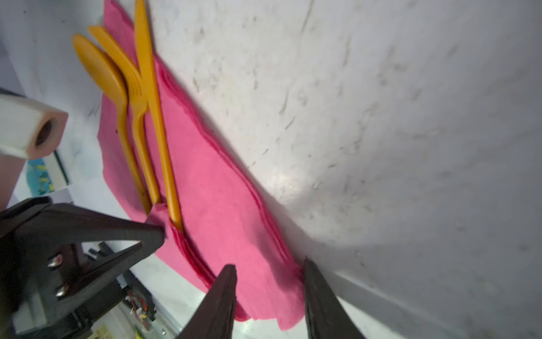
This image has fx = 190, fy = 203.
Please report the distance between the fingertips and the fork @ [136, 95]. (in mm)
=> Roughly 130 millimeters.
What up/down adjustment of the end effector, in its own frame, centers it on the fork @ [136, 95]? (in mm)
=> The up/down offset of the fork @ [136, 95] from the tool axis, in the gripper frame, is 69 millimeters up.
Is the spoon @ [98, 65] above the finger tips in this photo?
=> Yes.
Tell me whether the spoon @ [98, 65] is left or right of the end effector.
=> Going by the photo, left.
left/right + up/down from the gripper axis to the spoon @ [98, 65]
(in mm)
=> Move 117 millimeters to the left and 85 millimeters up.
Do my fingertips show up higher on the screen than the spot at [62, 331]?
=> Yes.
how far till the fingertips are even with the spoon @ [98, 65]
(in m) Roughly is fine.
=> 0.09 meters more.
